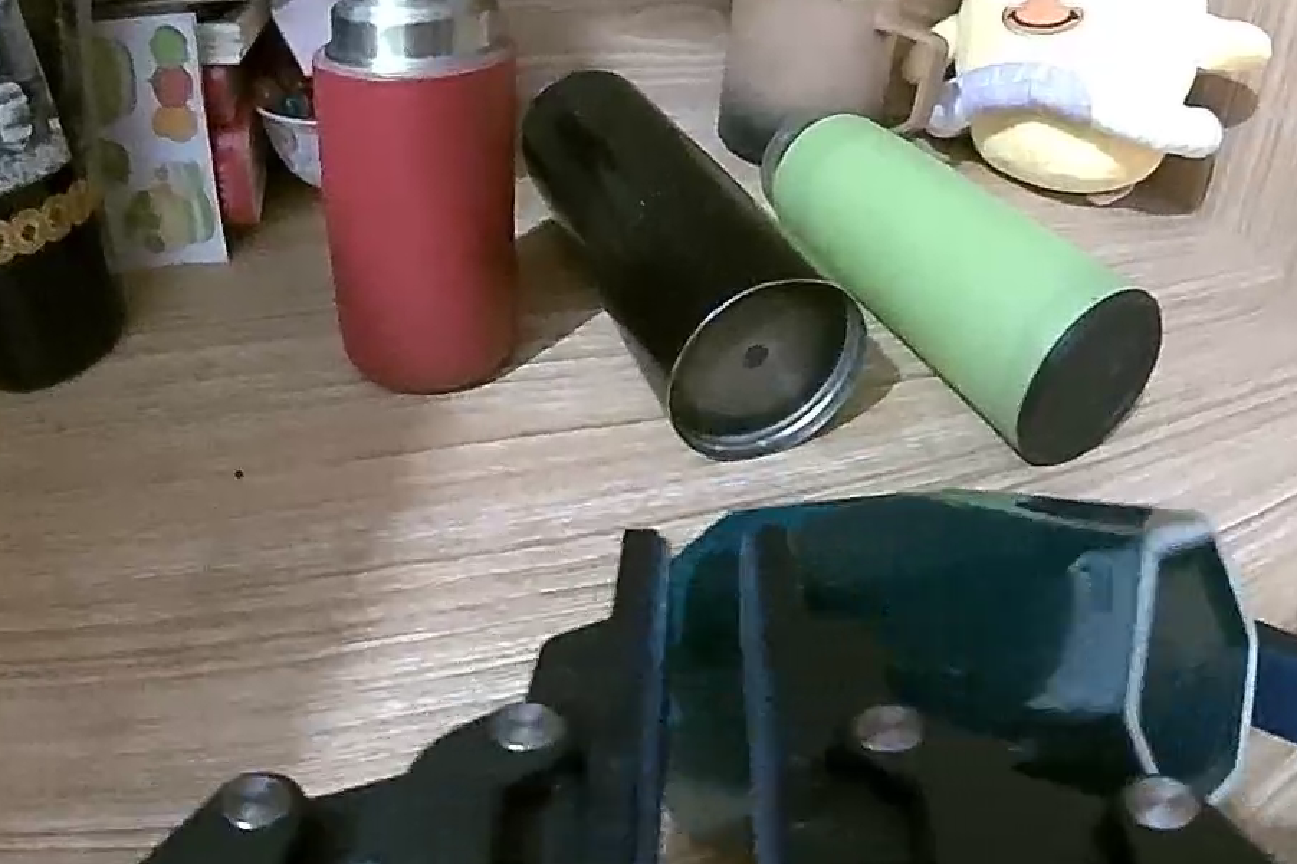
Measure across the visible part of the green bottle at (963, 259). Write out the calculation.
Physical span ≈ 5.9 cm
Edge pixels: (895, 334), (1013, 207)
Span in the image = sqrt((1013 - 895)^2 + (334 - 207)^2) = 173 px
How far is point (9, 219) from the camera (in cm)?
20.8
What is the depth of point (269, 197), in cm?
36.5
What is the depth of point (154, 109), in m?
0.278
